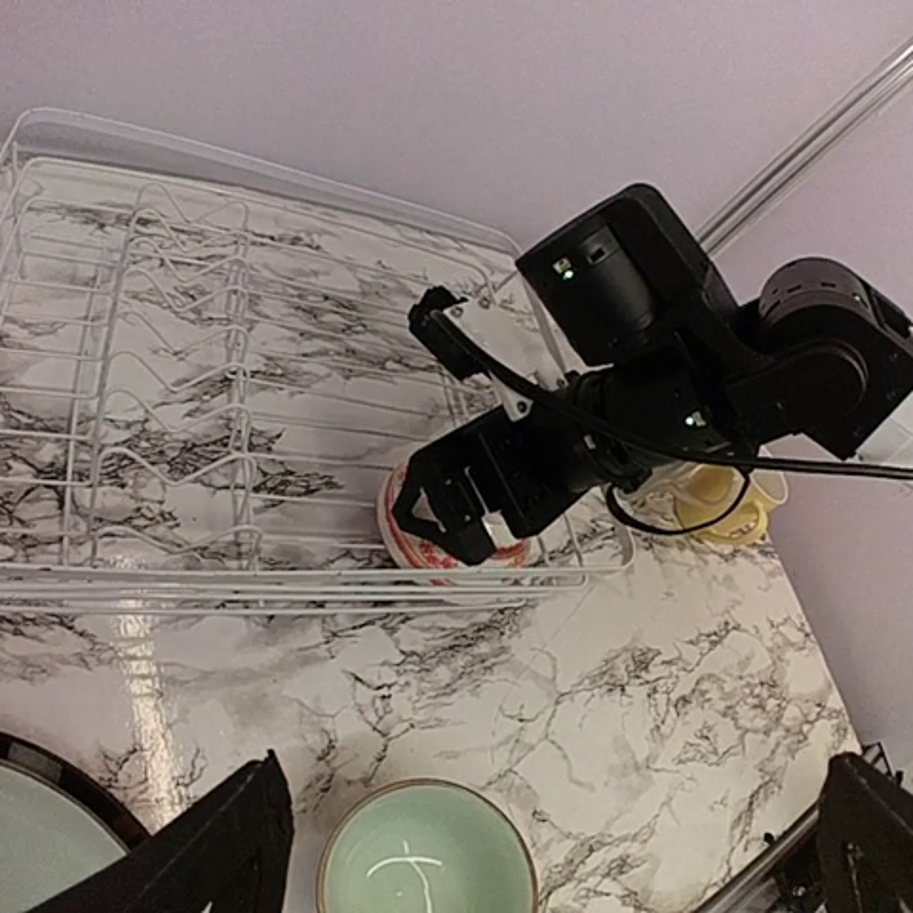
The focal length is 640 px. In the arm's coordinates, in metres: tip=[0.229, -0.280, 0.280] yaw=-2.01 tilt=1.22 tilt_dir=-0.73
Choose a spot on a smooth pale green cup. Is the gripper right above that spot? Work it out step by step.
Smooth pale green cup: at (427, 845)
Where the gripper would land: (222, 846)
Error right in the image ≈ 0.097 m
Error up in the image ≈ 0.017 m
Image right, in the arm's axes = (cos(yaw), sin(yaw)) = (cos(-2.01), sin(-2.01)) = (-0.425, -0.905)
Image up, in the arm's axes = (-sin(yaw), cos(yaw)) = (0.905, -0.425)
Move = error right × image right + error up × image up = 0.097 × (-0.425, -0.905) + 0.017 × (0.905, -0.425) = (-0.026, -0.095) m
Target = tip + move = (0.229, -0.280) + (-0.026, -0.095) = (0.203, -0.375) m
Length of the move = √((-0.026)² + (-0.095)²) = 0.098 m
Lined up (within 0.02 m)? 0.098 ≥ 0.02, so no
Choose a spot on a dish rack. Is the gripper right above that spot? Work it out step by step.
Dish rack: at (181, 385)
Where the gripper would land: (222, 846)
Error right in the image ≈ -0.104 m
Error up in the image ≈ 0.273 m
Image right, in the arm's axes = (cos(yaw), sin(yaw)) = (cos(-2.01), sin(-2.01)) = (-0.425, -0.905)
Image up, in the arm's axes = (-sin(yaw), cos(yaw)) = (0.905, -0.425)
Move = error right × image right + error up × image up = -0.104 × (-0.425, -0.905) + 0.273 × (0.905, -0.425) = (0.291, -0.022) m
Target = tip + move = (0.229, -0.280) + (0.291, -0.022) = (0.520, -0.302) m
Length of the move = √(0.291² + (-0.022)²) = 0.292 m
Lined up (within 0.02 m)? 0.292 ≥ 0.02, so no
